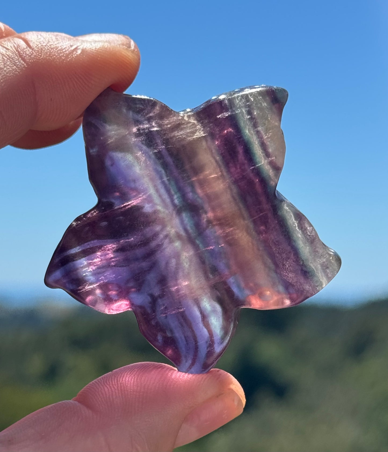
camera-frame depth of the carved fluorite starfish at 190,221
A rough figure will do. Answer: 14 centimeters
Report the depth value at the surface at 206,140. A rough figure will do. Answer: 14 centimeters
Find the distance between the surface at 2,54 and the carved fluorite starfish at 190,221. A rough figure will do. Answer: 5 centimeters
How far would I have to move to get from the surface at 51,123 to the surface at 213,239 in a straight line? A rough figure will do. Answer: 4 centimeters
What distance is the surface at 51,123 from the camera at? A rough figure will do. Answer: 14 centimeters
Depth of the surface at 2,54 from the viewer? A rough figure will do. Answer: 13 centimeters
